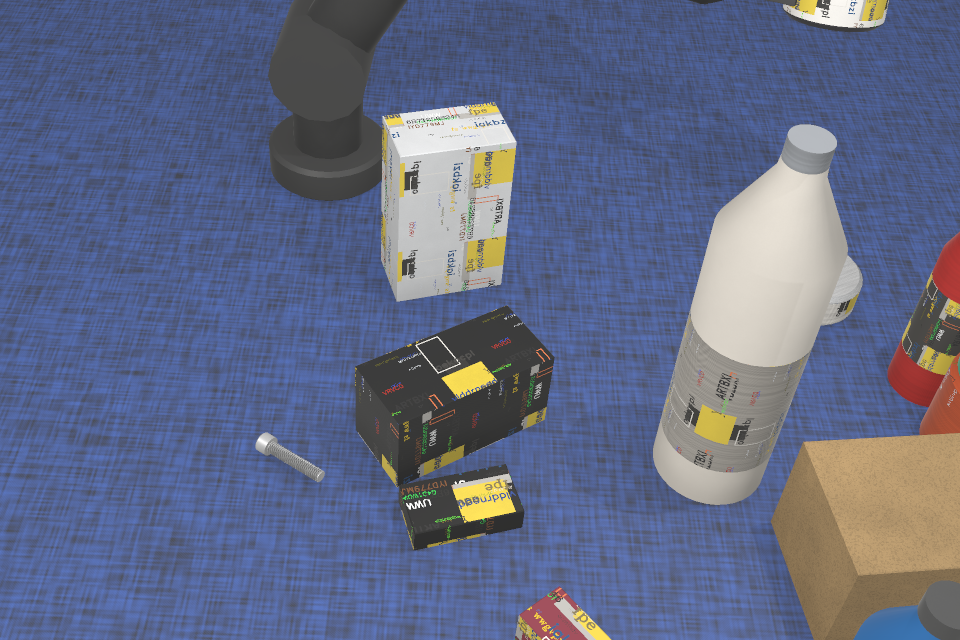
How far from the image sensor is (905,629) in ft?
2.080

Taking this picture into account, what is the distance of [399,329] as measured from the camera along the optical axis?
1005 mm

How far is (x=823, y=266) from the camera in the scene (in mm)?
732

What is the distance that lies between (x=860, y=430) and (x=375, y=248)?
45.6 centimetres

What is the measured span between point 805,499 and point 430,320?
35.9 centimetres

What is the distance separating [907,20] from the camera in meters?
1.453

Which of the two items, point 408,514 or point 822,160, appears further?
point 408,514

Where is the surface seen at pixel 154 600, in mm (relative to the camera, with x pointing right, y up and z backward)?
(-224, -193, -801)

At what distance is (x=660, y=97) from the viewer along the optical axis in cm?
129.1

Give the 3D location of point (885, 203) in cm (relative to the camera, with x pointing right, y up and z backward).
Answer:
(41.2, 11.8, -118.0)

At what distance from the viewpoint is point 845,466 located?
0.803m

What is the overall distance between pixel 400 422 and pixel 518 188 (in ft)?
1.298

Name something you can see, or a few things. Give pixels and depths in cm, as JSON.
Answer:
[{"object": "bolt", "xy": [287, 456], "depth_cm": 88.4}]

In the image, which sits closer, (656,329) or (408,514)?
(408,514)

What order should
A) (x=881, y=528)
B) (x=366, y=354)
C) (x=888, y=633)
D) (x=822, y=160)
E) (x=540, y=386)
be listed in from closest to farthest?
(x=888, y=633) → (x=822, y=160) → (x=881, y=528) → (x=540, y=386) → (x=366, y=354)

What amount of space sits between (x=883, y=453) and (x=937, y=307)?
0.169 meters

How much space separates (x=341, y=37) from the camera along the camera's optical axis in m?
1.018

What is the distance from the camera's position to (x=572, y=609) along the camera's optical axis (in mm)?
768
